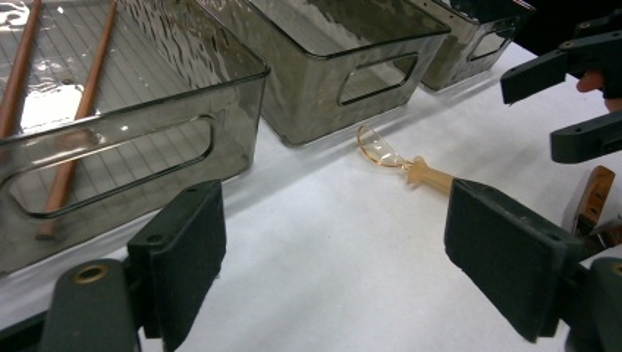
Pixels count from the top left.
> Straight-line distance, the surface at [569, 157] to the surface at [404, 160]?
about 10.9 cm
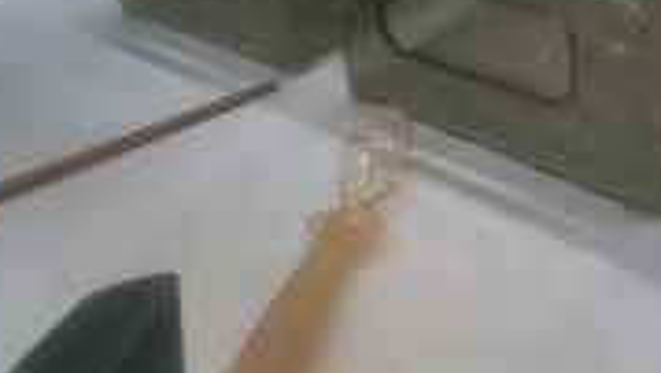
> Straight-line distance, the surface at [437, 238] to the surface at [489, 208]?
about 2.2 cm
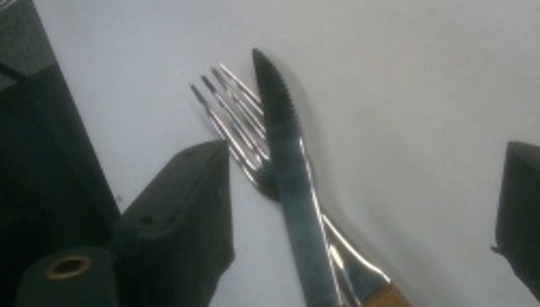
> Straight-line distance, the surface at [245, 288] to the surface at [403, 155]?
about 7.6 cm
